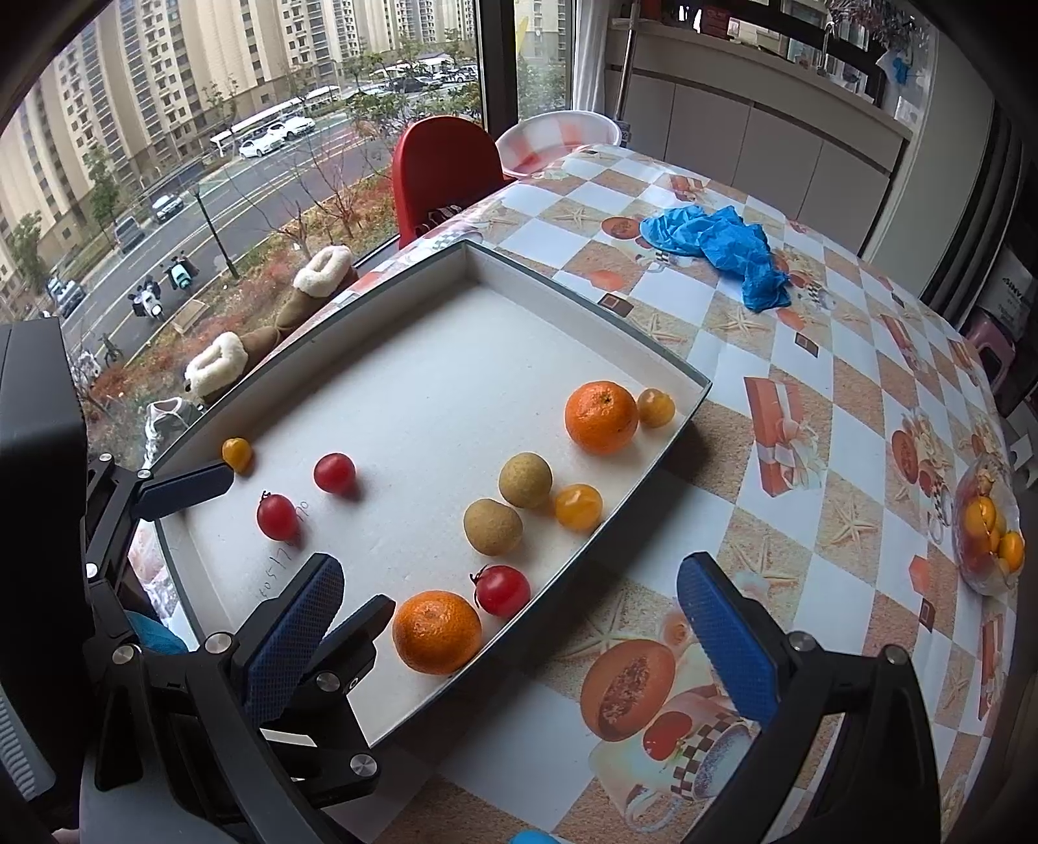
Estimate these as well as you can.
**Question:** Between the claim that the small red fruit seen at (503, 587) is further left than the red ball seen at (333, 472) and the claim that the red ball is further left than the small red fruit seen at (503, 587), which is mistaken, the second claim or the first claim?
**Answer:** The first claim

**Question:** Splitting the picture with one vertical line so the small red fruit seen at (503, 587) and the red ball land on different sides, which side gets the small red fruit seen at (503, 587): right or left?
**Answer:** Right

